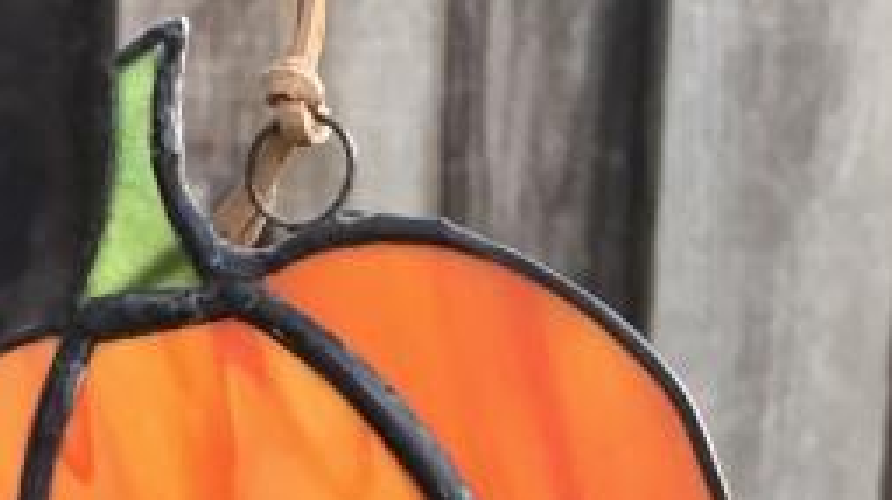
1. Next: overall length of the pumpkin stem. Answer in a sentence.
The physical length of the pumpkin stem comes to roughly 3.9 cm.
